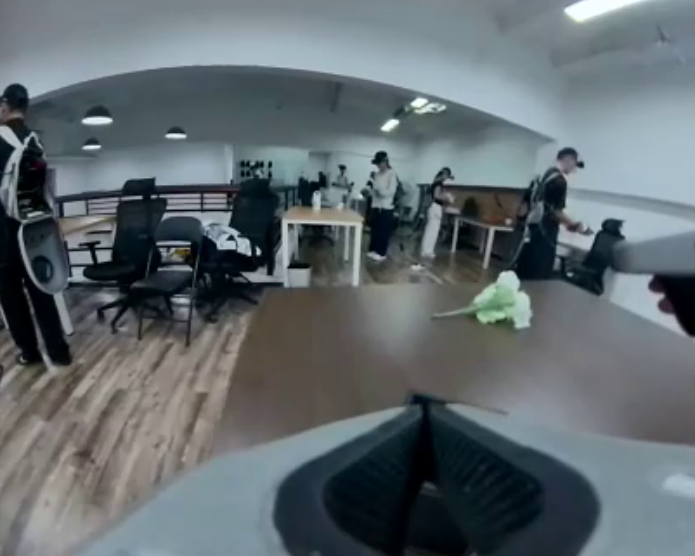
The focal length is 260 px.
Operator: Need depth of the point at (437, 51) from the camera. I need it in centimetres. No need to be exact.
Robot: about 208 cm
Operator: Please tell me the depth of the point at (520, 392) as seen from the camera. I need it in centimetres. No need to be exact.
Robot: about 36 cm
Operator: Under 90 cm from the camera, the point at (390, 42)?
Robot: no
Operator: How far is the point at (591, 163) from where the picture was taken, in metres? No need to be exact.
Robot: about 2.18 m
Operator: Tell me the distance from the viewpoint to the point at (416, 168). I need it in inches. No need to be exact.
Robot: about 198 in
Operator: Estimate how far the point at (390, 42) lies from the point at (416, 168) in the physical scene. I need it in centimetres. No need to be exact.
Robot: about 318 cm
